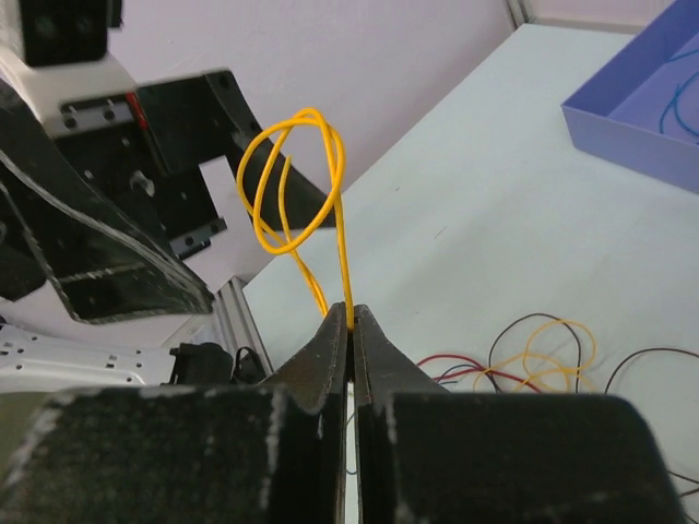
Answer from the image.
Depth-wise, which is further back, the spot at (593, 55) or the spot at (450, 79)?
(A) the spot at (450, 79)
(B) the spot at (593, 55)
A
In this picture, how far from the camera is the spot at (492, 355)?
(A) 45.1 cm
(B) 204.9 cm
(C) 123.7 cm
(D) 74.7 cm
A
Would you say the spot at (437, 155) or the spot at (516, 246) is farther from the camera?
(A) the spot at (437, 155)
(B) the spot at (516, 246)
A
